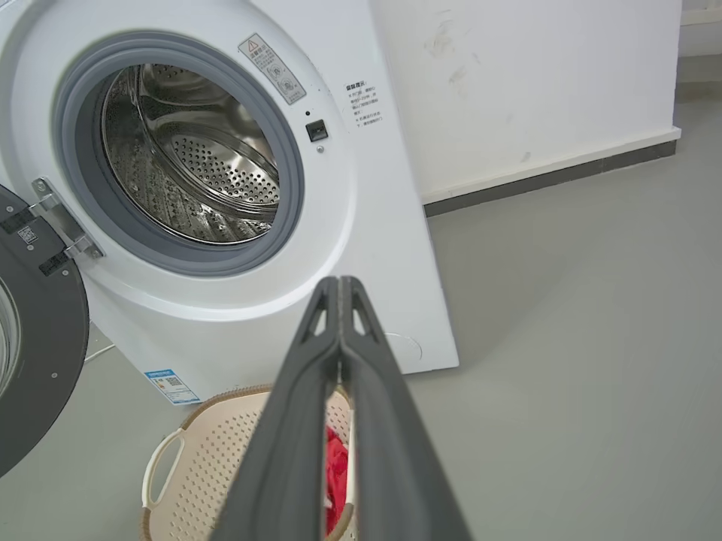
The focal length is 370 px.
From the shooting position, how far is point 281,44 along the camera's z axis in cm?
38.8

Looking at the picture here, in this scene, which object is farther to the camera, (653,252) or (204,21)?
(653,252)

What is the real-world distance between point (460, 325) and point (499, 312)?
0.084m

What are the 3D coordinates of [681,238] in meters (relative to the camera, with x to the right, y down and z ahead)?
(0.656, -0.066, 0.788)

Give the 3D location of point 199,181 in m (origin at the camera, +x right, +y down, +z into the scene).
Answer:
(-0.396, -0.218, 0.876)

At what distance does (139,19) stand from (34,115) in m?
0.212

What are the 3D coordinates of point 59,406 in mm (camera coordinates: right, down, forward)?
(-458, 207, 519)

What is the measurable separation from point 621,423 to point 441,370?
10.90 inches

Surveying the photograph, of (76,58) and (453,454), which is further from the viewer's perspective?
(453,454)

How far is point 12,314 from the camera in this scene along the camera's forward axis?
17.91 inches

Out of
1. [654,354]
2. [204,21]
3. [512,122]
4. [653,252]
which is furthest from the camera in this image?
[512,122]

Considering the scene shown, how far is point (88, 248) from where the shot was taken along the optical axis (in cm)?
55.7

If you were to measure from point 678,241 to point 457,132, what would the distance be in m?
0.544

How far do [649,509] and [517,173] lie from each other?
0.821 metres

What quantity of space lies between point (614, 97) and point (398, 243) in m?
0.823

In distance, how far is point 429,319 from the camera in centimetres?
60.4

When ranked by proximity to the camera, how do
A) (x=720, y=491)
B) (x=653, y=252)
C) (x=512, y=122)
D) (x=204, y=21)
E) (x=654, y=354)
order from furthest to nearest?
(x=512, y=122) → (x=653, y=252) → (x=654, y=354) → (x=720, y=491) → (x=204, y=21)

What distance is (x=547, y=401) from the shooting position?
1.995ft

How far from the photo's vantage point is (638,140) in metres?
0.999

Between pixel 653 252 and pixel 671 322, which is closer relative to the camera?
pixel 671 322

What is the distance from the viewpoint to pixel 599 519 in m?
0.468

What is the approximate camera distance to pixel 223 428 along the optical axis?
62.2 cm

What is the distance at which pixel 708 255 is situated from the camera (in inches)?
28.95
